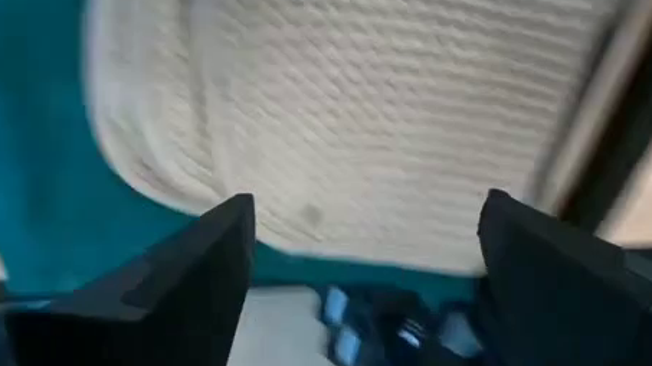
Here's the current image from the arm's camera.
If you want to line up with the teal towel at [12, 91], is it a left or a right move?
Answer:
I'd say left.
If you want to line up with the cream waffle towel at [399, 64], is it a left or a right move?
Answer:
I'd say right.
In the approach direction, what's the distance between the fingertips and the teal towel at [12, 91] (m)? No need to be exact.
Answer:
That'd be 0.06 metres.
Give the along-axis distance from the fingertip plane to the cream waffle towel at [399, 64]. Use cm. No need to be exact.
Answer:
That'd be 8 centimetres.
